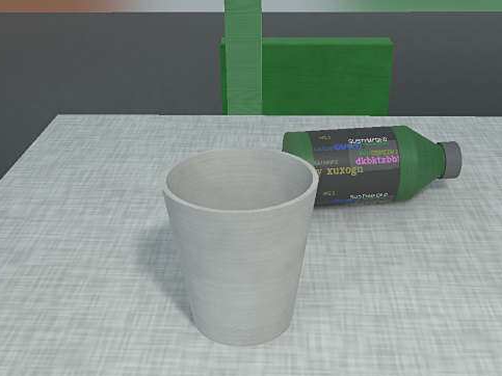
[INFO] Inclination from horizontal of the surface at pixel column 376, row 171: 76°
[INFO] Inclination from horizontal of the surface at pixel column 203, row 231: 82°
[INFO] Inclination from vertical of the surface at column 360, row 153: 43°
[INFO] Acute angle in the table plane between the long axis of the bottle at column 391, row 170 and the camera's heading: 83°
